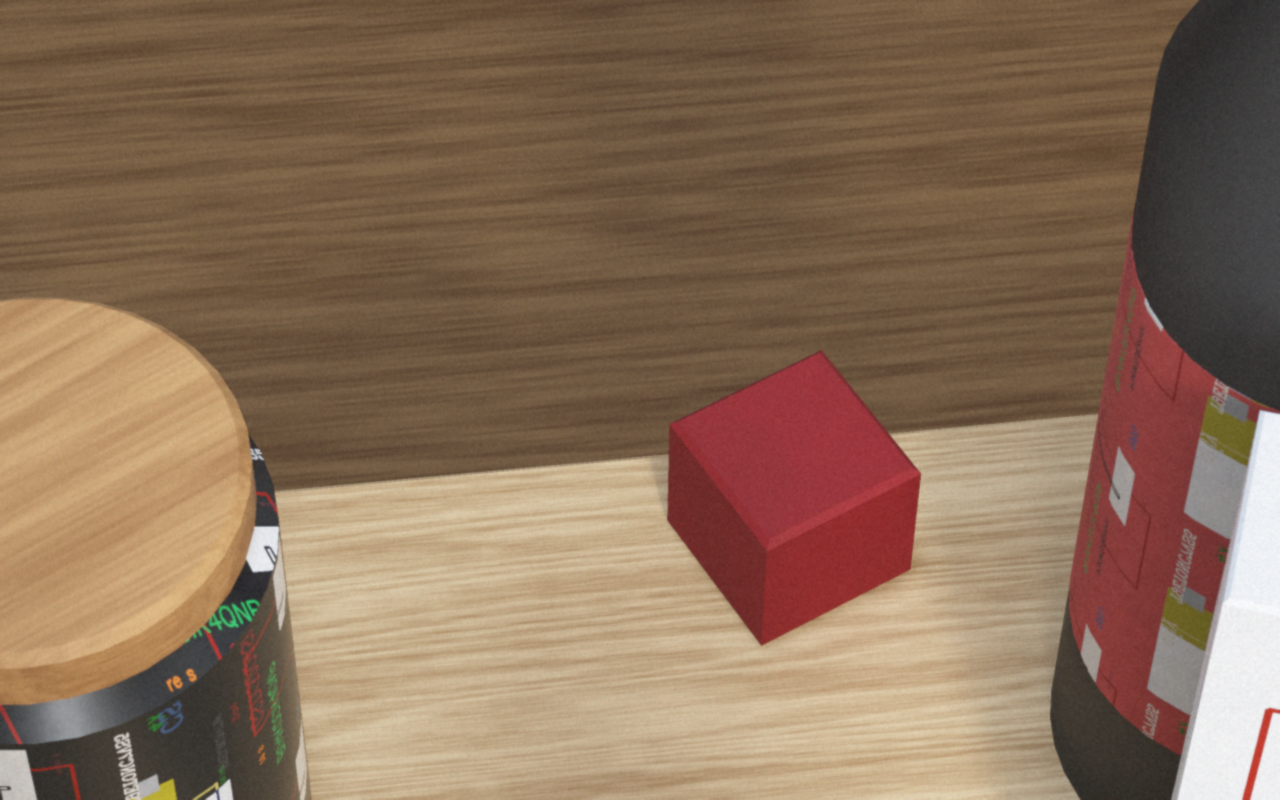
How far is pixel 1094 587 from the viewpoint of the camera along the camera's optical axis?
2.348ft

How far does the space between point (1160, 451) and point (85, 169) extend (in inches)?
44.47

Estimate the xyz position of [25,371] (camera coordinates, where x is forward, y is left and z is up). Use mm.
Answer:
(666, 107, 5)

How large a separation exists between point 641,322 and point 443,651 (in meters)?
0.906

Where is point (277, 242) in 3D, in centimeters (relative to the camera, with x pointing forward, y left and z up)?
(170.9, 16.2, 7.1)

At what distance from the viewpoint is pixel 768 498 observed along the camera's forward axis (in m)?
0.761

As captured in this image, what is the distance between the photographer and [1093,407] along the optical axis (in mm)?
1657

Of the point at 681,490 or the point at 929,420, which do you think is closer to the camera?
the point at 681,490

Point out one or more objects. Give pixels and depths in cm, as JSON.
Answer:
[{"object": "block", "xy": [792, 496], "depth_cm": 76.1}]

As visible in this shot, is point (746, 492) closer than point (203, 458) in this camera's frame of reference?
No

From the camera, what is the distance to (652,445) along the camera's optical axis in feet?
5.390

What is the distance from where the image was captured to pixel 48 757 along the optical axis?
25.48 inches

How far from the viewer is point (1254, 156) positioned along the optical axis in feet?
1.978

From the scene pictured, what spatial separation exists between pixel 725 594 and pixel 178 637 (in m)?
0.173

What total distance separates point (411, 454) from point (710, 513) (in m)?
0.871

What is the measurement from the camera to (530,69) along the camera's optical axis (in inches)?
69.82

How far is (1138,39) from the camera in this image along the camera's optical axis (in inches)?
70.38

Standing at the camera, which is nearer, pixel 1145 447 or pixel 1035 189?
pixel 1145 447
